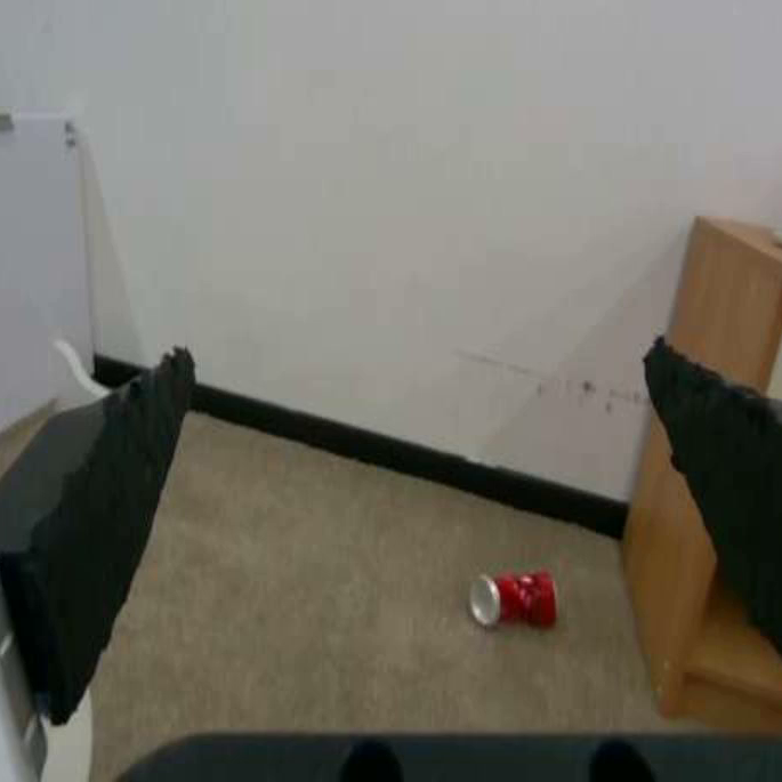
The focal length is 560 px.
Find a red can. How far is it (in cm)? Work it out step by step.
Position in the image: (512, 597)
Opposite edges: (469, 599), (555, 599)
Span in pixels = 555 - 469 = 86 px
True span: about 12.0 cm
Distance from the camera = focal length * true span / span in pixels = 560 * 12.0 / 86 = 78.1 cm
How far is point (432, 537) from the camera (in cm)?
91.7
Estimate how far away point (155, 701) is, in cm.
62.5
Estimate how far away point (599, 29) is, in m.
0.804
